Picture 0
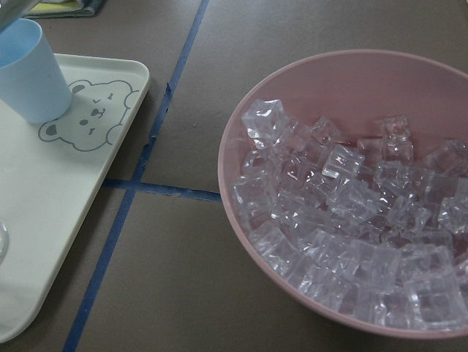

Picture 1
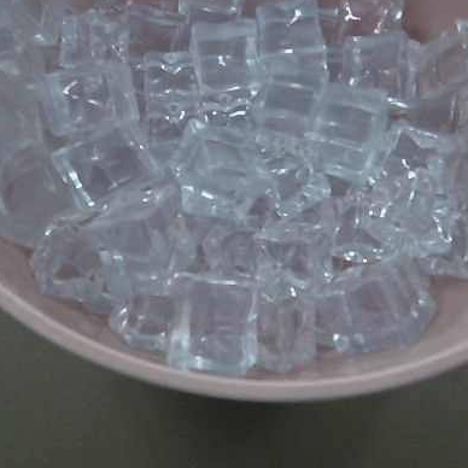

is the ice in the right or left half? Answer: left
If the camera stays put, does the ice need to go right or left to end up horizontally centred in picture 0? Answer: left
